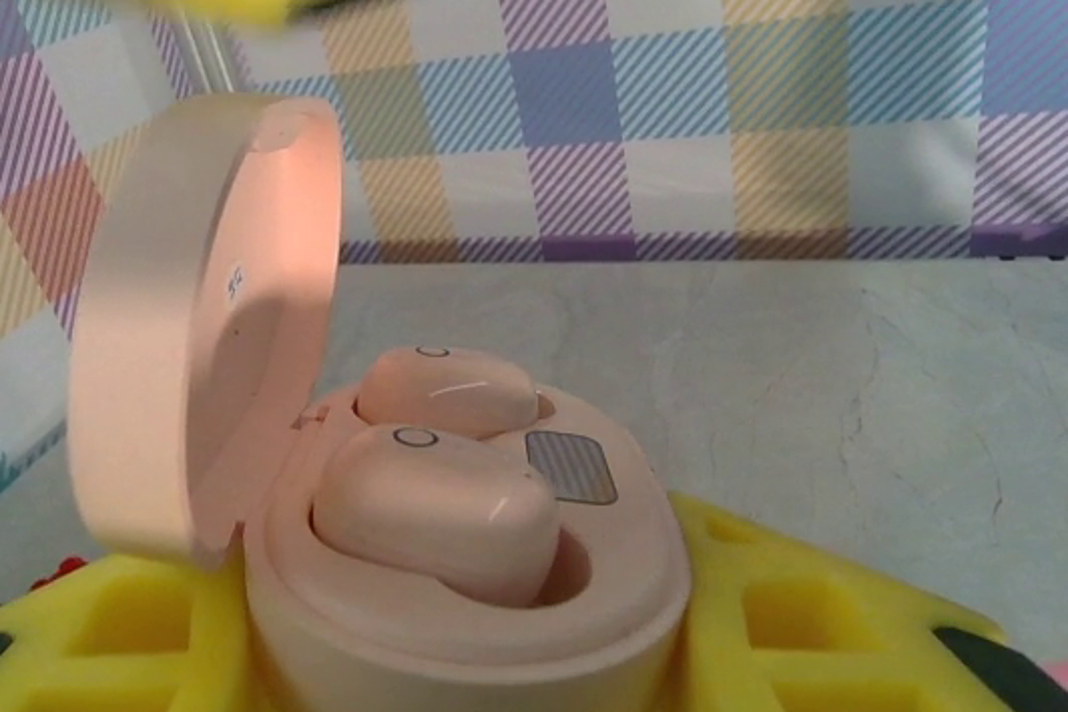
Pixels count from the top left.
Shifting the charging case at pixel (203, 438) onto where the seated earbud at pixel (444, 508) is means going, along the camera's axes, 2.1 cm right, 0.4 cm down and 0.7 cm back.
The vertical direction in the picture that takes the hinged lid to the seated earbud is down.
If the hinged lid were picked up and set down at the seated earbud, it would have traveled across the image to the right.
